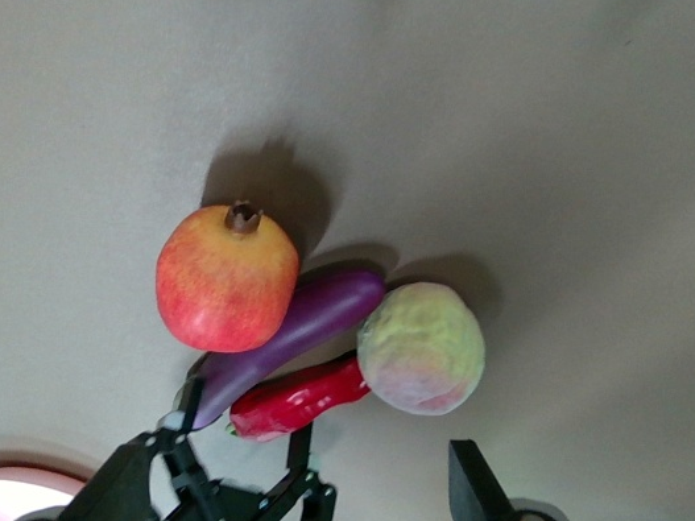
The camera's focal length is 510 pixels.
Find the depth of the spot at [319, 100]. No need to be exact.
approximately 242 millimeters
Is the spot at [472, 367] more in the foreground than the spot at [558, 391]? (Y/N)
Y
How much further from the lens than the spot at [628, 115] is the spot at [96, 317]? No need to be exact.
approximately 127 millimeters
How far from the camera would you say the spot at [563, 145] is? No need to be exact.
approximately 247 millimeters
What depth would a depth sensor at the camera report for the spot at [251, 421]? No need to be exact.
approximately 365 millimeters
